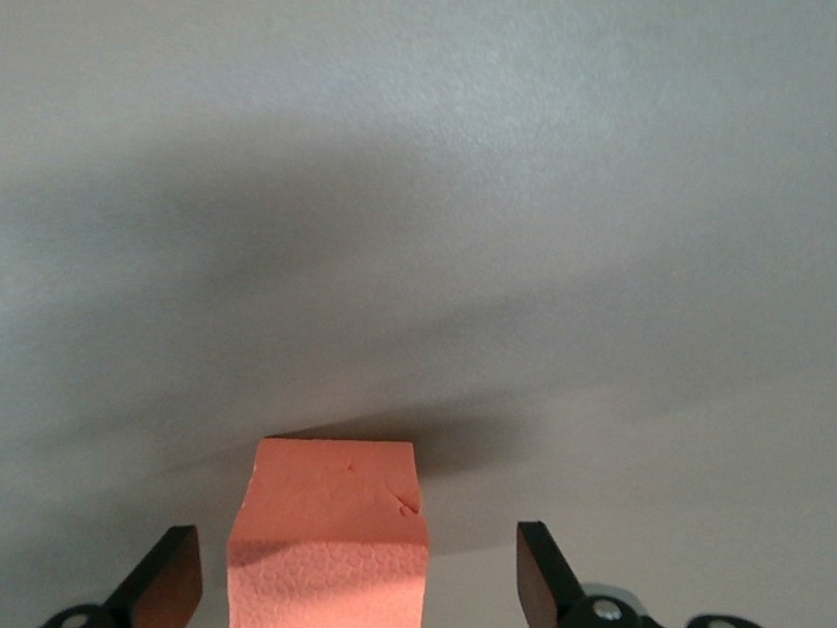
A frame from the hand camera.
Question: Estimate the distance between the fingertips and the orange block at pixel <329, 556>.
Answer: 1.1 centimetres.

